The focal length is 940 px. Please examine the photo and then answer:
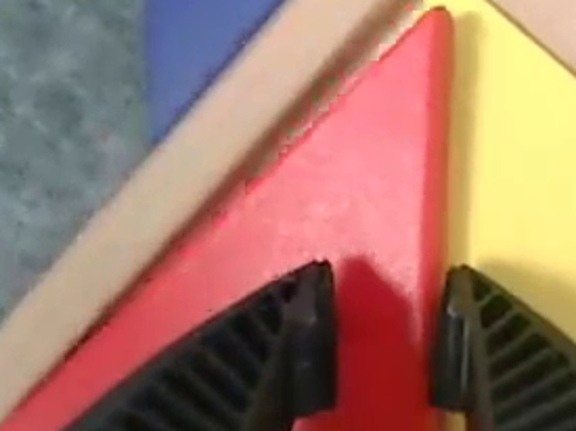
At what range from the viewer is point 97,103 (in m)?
0.153

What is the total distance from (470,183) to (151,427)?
5.7 cm

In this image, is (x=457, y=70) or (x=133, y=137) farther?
(x=133, y=137)

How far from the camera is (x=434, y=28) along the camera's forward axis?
0.126m

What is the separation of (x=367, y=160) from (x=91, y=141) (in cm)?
4.8

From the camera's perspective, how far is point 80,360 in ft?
0.468

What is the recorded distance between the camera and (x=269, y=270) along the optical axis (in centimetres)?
13.4

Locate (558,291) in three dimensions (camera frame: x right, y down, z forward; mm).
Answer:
(37, 11, 128)

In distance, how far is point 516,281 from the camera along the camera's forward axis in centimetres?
13.0

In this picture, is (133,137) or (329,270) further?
(133,137)

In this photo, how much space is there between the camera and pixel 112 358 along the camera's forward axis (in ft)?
0.464

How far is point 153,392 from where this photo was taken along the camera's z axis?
0.102m

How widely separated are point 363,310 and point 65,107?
0.197 feet

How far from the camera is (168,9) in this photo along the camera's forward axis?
0.141 meters

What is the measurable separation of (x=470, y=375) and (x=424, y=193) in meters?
0.028

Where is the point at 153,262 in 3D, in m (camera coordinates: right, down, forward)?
(-0.019, 0.007, 0.143)

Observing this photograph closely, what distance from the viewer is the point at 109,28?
0.502 ft

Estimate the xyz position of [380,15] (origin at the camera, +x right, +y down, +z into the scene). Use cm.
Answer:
(1.3, -2.9, 13.5)

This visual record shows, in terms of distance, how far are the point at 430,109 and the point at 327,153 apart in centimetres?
1.6

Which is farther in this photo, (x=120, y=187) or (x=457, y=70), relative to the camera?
(x=120, y=187)
